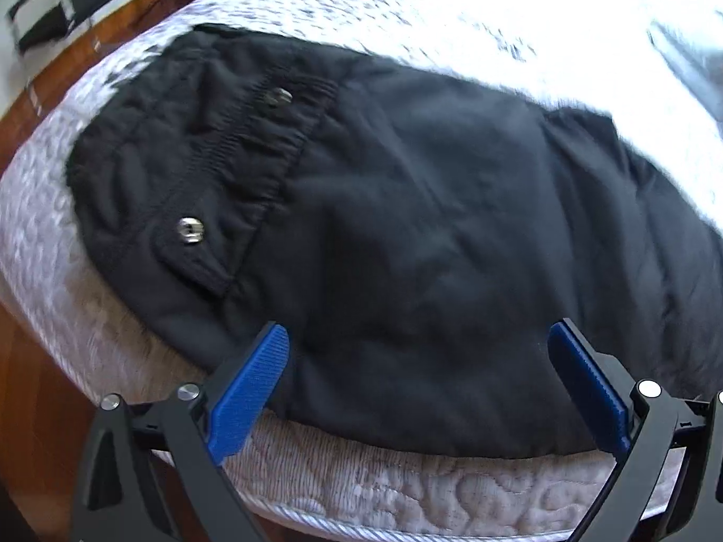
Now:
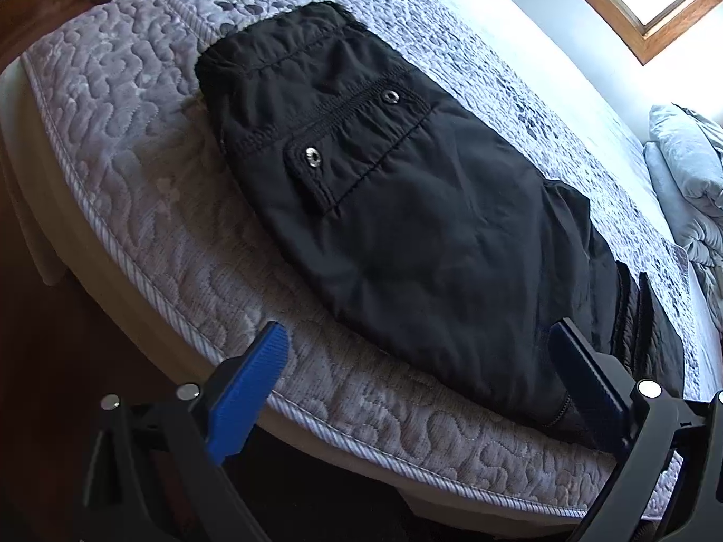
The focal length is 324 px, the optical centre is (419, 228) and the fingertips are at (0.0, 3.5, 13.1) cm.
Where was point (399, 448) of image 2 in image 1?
[427, 525]
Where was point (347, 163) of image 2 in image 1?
[237, 215]
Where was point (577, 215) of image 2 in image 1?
[602, 140]
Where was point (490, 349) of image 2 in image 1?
[512, 393]
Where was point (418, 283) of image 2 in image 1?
[376, 340]
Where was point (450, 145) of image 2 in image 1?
[376, 121]
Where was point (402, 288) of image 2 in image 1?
[354, 355]
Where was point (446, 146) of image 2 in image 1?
[369, 126]
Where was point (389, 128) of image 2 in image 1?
[281, 139]
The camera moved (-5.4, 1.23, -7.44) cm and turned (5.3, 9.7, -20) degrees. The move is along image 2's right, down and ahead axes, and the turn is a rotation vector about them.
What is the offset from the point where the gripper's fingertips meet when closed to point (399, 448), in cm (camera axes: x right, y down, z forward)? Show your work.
Same point in image 1: (427, 525)
Lens distortion: too large to triangulate
Depth ≈ 16.4 cm
Right of the camera ≈ -1.2 cm
Down from the camera ≈ 13.4 cm
Offset = (right, down, depth) − fingertips = (-1.2, 13.4, 16.4) − (0.0, 3.5, 13.1) = (-1.2, 9.9, 3.3) cm
Would closing now pinch that exact spot? no
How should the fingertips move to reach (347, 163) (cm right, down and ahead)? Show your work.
Same point in image 1: (237, 215)
Lens distortion: too large to triangulate
Depth ≈ 18.8 cm
Right of the camera ≈ -4.3 cm
Down from the camera ≈ -3.9 cm
Offset = (right, down, depth) − fingertips = (-4.3, -3.9, 18.8) − (0.0, 3.5, 13.1) = (-4.3, -7.4, 5.7) cm
Would closing now pinch that exact spot? no
